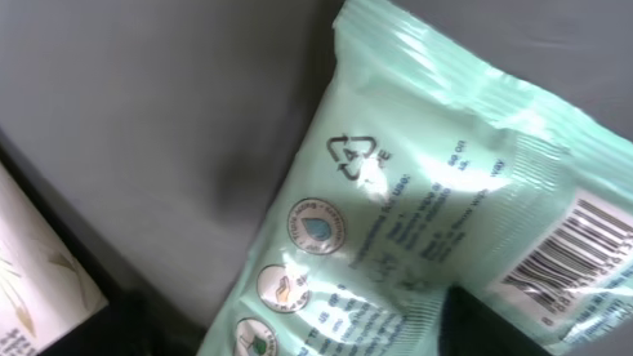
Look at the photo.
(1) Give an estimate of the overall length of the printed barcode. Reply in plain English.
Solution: 3.1 centimetres.
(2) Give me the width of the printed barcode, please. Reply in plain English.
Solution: Around 1.6 centimetres, I'd say.
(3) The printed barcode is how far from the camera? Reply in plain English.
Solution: Roughly 9.2 centimetres from the viewpoint.
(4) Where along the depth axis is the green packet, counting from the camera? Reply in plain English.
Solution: Around 9.4 centimetres.
